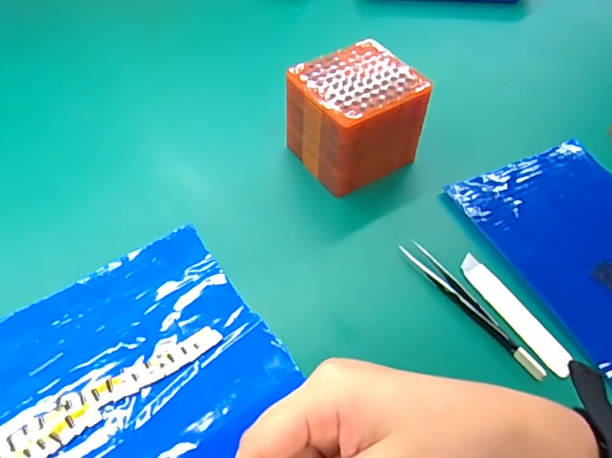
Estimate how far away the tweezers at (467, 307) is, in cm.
34.9
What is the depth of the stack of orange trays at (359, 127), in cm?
42.9
